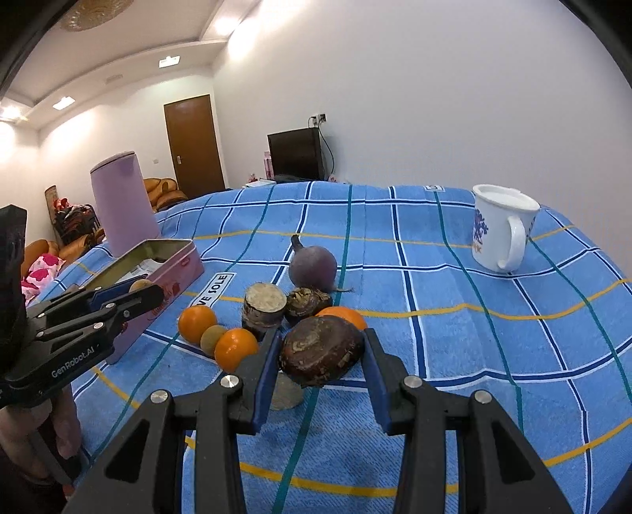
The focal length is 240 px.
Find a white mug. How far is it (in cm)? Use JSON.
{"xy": [505, 213], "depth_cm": 21.2}
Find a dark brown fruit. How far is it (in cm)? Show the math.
Location: (321, 348)
Edges: (291, 379), (347, 321)
Size in the image = √((347 − 291)² + (379 − 321)²) = 81 px
Real size ≈ 3.7 cm
Distance = focal length × real size / size in the image = 240 × 3.7 / 81 = 11.0 cm
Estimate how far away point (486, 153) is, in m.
0.869
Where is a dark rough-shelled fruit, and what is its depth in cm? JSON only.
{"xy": [306, 302], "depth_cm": 21.4}
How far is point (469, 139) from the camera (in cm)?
90.6
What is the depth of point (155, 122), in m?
2.892
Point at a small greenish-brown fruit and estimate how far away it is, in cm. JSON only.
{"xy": [213, 332], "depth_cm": 19.1}
